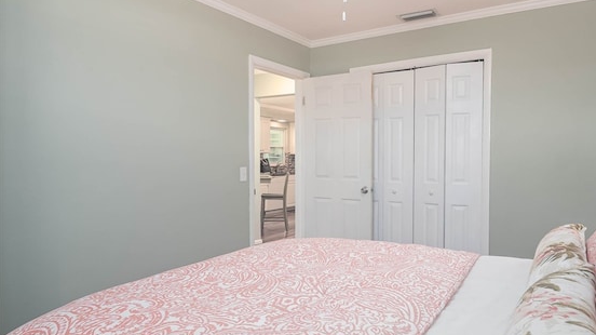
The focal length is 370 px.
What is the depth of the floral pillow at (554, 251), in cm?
131.2
